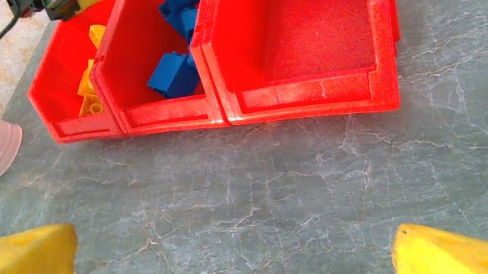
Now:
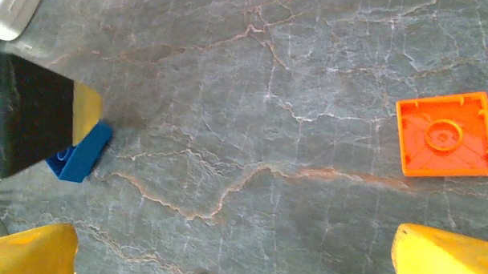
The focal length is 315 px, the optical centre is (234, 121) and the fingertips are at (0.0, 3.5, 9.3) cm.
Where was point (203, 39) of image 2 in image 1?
[118, 253]
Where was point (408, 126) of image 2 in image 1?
out of view
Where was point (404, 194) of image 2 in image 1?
out of view
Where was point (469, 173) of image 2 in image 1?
out of view
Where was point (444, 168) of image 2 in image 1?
out of view
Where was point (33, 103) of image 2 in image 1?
out of view
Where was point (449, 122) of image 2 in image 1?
out of view
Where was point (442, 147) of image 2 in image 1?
out of view
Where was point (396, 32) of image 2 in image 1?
[235, 239]
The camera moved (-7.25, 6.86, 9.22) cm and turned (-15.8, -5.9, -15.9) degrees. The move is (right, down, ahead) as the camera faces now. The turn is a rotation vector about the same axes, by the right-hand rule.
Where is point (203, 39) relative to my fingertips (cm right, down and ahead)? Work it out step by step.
Same point in image 1: (118, 253)
Lens distortion: small
With the camera's turn undone = (118, 253) rotated by (15.8, 5.9, 15.9) degrees = (142, 129)
Shift in y = 129 - 39 = 90 px
Pixels from centre = 129 - 121 = 8 px
Depth = (focal length * move down - pixels from centre * move ahead) / shift = (315 * 6.86 - 8 * 9.22) / 90 = (2160.9 - 73.76) / 90 = 2087.14 / 90 = 23.2 cm
Right of the camera = (x - centre x) * depth / focal length = (203 - 234) * 23.2 / 315 = -2.3 cm
Down from the camera = (y - centre y) * depth / focal length = (39 - 121) * 23.2 / 315 = -6.0 cm
Offset = (right, down, depth) - fingertips = (-2.3, -6.0, 23.2) - (0.0, 3.5, 9.3) = (-2.3, -9.5, 13.9) cm
Is that point where the fingertips would close? no
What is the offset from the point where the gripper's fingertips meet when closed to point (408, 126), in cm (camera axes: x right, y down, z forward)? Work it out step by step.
Same point in image 1: out of view, so can't triangulate
Depth: about 13.4 cm
Right of the camera = (x - centre x) * depth / focal length = (408 - 234) * 13.4 / 315 = 7.4 cm
Down from the camera = (y - centre y) * depth / focal length = (126 - 121) * 13.4 / 315 = 0.2 cm
Offset = (right, down, depth) - fingertips = (7.4, 0.2, 13.4) - (0.0, 3.5, 9.3) = (7.4, -3.3, 4.1) cm
Is that point where the fingertips would close? no
